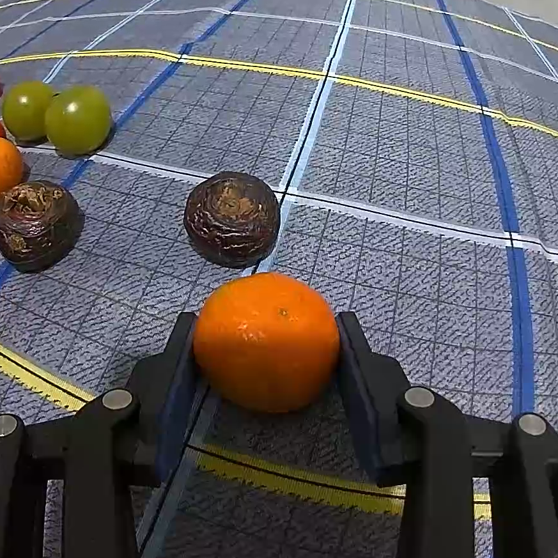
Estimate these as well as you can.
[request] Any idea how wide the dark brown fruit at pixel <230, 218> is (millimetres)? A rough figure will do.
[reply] About 34 millimetres
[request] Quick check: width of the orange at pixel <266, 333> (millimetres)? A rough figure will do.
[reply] About 39 millimetres
